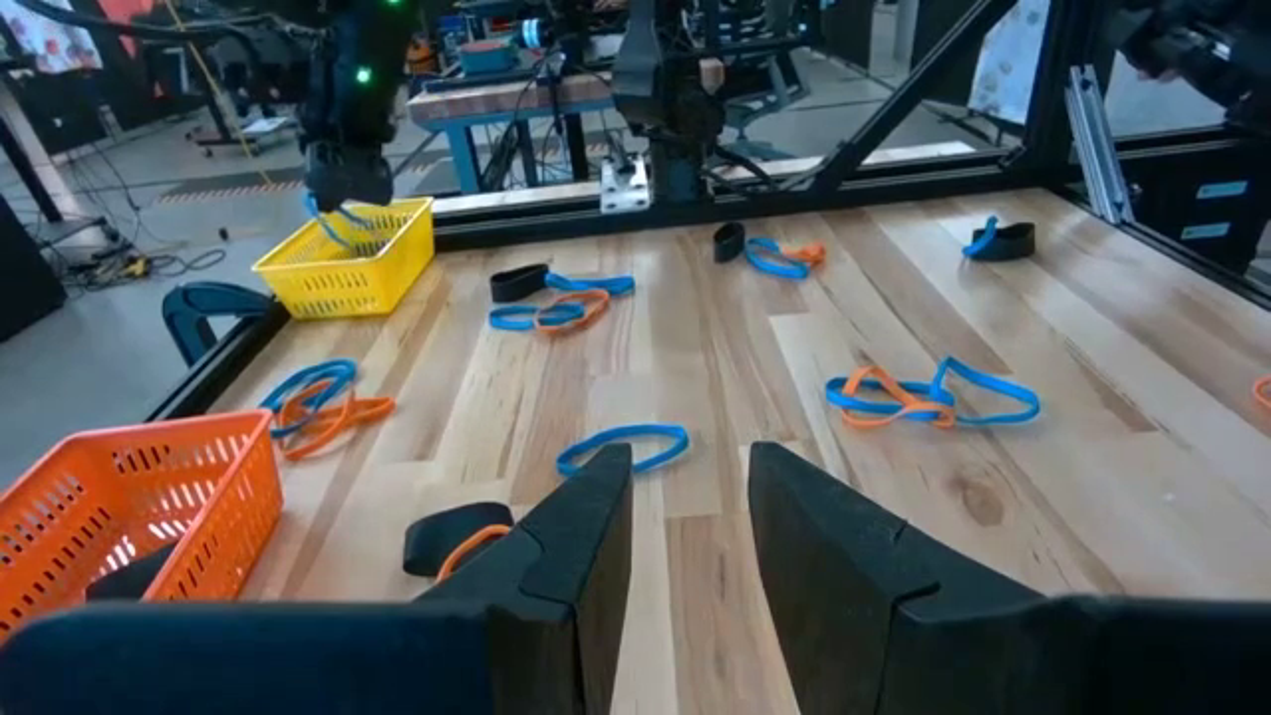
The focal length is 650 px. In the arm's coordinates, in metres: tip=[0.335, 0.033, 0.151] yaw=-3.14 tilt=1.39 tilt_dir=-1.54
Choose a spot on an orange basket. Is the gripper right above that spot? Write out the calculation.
Orange basket: at (134, 487)
Spot straight below the gripper: below the image
Error right in the image ~ -0.309 m
Error up in the image ~ 0.181 m
Image right, in the arm's axes = (cos(yaw), sin(yaw)) = (cos(-3.14), sin(-3.14)) = (-1.000, -0.002)
Image up, in the arm's axes = (-sin(yaw), cos(yaw)) = (0.002, -1.000)
Move = error right * image right + error up * image up = -0.309 * (-1.000, -0.002) + 0.181 * (0.002, -1.000) = (0.309, -0.180) m
Target = tip + move = (0.335, 0.033) + (0.309, -0.180) = (0.644, -0.147) m
Length of the move = sqrt(0.309**2 + (-0.180)**2) = 0.358 m
Lined up (within 0.02 m)? 0.358 >= 0.02, so no
